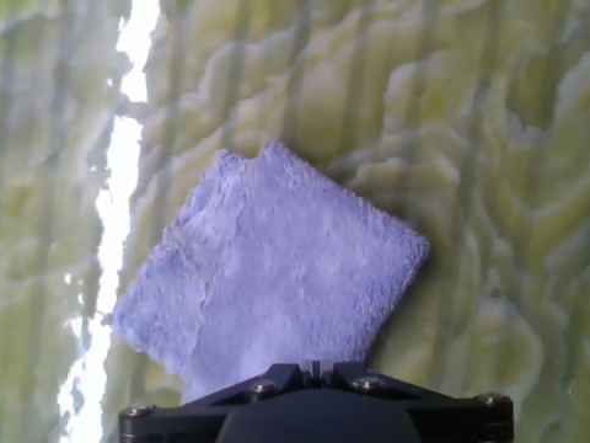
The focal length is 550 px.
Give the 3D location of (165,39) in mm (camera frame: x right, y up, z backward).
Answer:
(-87, 122, -379)

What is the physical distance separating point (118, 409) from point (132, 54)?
0.24 metres

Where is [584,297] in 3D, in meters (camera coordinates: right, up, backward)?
(0.183, -0.048, -0.343)

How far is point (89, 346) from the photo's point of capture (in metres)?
0.40

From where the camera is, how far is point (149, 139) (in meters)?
0.39

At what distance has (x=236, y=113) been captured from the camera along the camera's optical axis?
37.4cm

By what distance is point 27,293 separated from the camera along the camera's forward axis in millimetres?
407

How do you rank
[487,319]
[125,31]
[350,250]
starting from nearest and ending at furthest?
[350,250]
[487,319]
[125,31]

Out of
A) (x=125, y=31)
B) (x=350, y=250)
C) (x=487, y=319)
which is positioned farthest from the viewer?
(x=125, y=31)

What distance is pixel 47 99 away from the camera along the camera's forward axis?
39.5 cm

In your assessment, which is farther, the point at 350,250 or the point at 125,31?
the point at 125,31

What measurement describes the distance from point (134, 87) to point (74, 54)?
4.8 centimetres

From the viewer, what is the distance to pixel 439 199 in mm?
355

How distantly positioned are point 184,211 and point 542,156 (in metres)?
0.24

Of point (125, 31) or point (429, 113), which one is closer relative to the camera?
point (429, 113)

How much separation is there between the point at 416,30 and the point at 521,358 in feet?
0.73

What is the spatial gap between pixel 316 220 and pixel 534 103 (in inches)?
6.13

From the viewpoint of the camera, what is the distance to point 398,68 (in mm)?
354

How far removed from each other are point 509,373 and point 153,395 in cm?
24.2

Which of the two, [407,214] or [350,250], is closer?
[350,250]

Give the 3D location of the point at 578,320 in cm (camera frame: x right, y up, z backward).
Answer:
(18.0, -6.3, -34.5)

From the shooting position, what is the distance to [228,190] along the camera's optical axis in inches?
14.25

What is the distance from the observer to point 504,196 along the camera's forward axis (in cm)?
34.8
